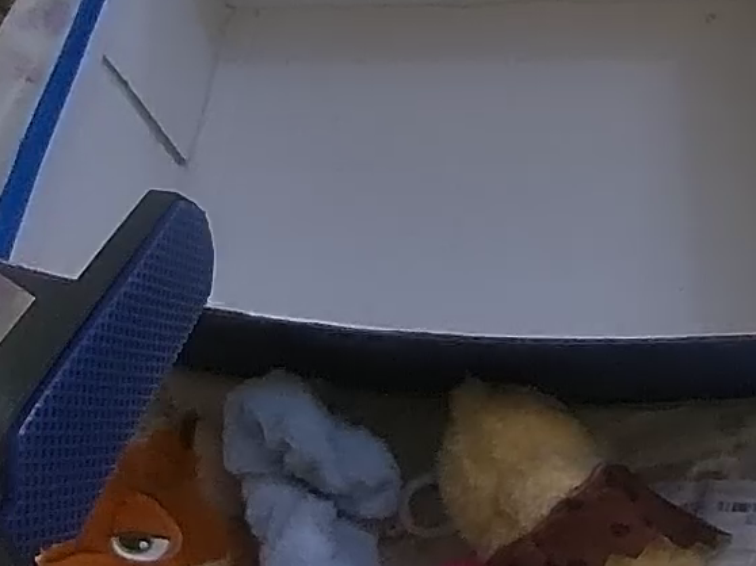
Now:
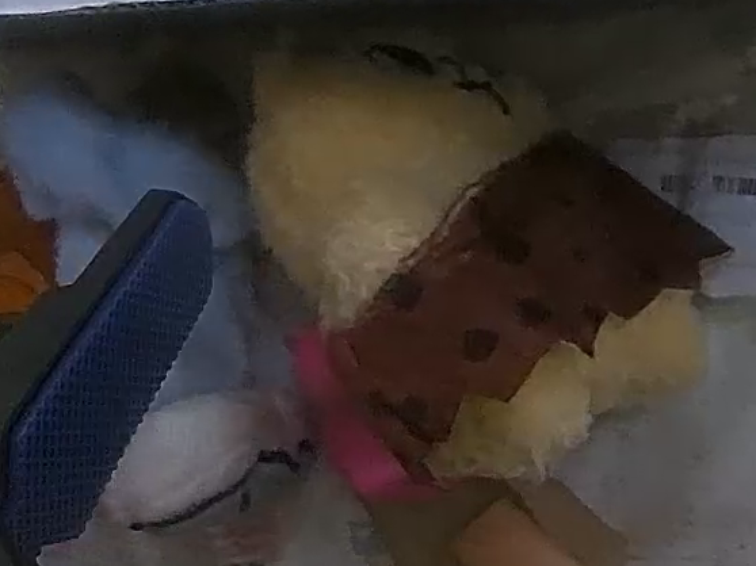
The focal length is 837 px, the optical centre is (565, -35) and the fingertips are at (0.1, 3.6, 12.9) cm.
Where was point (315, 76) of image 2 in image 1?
[508, 396]
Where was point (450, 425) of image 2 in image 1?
out of view
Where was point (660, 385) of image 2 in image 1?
out of view
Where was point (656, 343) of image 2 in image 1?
out of view
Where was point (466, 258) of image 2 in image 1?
[606, 491]
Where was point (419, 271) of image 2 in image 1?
[580, 497]
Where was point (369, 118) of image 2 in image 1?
[543, 423]
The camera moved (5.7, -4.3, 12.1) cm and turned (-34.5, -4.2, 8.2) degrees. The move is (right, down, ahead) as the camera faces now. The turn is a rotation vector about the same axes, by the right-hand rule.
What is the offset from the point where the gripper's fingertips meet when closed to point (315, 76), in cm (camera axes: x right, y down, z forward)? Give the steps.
In image 1: (508, 396)
Lens distortion: large, but it mostly cancels out here
With the camera's turn undone = (508, 396) rotated by (34.5, 4.2, -8.2) degrees = (595, -141)
Parallax in x = 595 − 315 = 280 px
Pixels from centre = 595 − 565 = 30 px
Depth = (focal length × move right − pixels from centre × move ahead) / parallax = (837 × 5.7 − 30 × 12.1) / 280 = (4770.9 − 363) / 280 = 4407.9 / 280 = 15.7 cm
Right of the camera ≈ -4.9 cm
Down from the camera ≈ 2.2 cm
From the fingertips = (right, down, depth) − fingertips = (-4.9, 2.2, 15.7) − (0.1, 3.6, 12.9) = (-5.0, -1.4, 2.8) cm
Between the fingers? no
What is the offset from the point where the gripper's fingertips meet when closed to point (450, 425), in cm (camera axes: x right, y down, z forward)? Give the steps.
In image 1: out of view, so can't triangulate
Depth ≈ 11.6 cm
Right of the camera ≈ -1.8 cm
Down from the camera ≈ 7.2 cm
From the fingertips = (right, down, depth) − fingertips = (-1.8, 7.2, 11.6) − (0.1, 3.6, 12.9) = (-1.9, 3.6, -1.3) cm
Between the fingers? no
